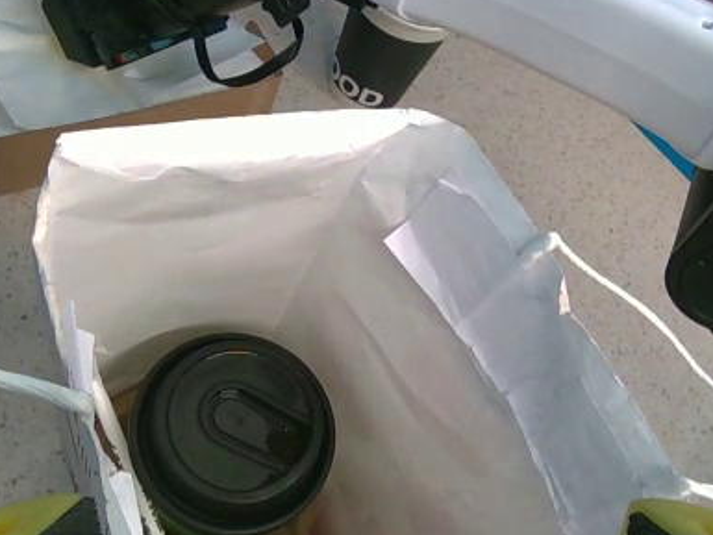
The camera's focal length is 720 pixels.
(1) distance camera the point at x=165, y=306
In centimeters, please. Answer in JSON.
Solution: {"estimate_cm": 30.1}
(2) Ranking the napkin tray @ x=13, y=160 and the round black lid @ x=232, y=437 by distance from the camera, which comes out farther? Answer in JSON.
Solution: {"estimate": "napkin tray"}
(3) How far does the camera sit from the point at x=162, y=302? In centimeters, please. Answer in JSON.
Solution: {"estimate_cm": 29.6}
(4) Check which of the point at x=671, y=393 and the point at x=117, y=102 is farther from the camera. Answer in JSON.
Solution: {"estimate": "point at x=671, y=393"}
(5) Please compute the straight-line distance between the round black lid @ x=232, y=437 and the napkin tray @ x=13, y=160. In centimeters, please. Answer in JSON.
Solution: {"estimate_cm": 25.1}
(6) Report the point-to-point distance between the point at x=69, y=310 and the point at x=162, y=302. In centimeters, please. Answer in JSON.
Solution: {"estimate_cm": 11.8}
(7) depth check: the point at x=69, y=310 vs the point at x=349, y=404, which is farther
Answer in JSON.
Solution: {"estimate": "point at x=349, y=404"}
